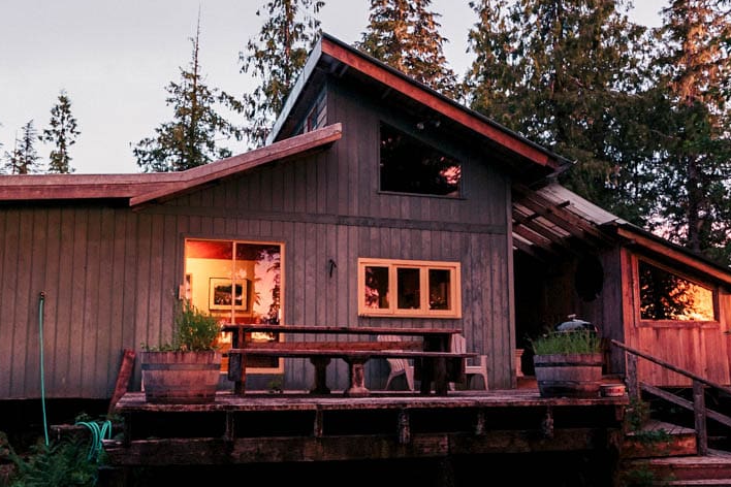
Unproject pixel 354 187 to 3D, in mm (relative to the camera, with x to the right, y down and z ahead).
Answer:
(-226, -902, 10088)

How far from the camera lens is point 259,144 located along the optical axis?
22.9 m

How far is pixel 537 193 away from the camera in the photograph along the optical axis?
11852mm

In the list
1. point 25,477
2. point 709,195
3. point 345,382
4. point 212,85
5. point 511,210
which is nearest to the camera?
point 25,477

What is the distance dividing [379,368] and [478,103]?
44.0 ft

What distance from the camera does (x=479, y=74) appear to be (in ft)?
74.3

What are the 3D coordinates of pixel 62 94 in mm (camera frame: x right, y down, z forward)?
(-13122, -6464, 25263)

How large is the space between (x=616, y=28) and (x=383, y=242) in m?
14.9

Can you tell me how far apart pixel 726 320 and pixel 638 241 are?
93.1 inches

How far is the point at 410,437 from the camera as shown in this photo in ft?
18.7

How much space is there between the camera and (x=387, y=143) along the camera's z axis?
10692 mm

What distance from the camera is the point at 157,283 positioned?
27.7 feet

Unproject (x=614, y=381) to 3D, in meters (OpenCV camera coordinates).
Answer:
(4.11, 2.35, 10.77)

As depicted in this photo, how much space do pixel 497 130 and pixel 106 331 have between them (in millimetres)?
6898

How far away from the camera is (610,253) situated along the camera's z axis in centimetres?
1223

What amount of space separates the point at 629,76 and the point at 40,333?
19.6m

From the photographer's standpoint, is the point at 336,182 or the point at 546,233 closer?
the point at 336,182

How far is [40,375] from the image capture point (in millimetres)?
7615

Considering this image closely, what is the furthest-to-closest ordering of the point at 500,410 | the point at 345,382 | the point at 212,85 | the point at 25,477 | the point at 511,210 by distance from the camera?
the point at 212,85
the point at 511,210
the point at 345,382
the point at 500,410
the point at 25,477

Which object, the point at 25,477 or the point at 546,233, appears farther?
the point at 546,233

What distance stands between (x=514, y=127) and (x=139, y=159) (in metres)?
13.6

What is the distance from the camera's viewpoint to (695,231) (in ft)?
66.8

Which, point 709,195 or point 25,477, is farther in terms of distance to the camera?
point 709,195
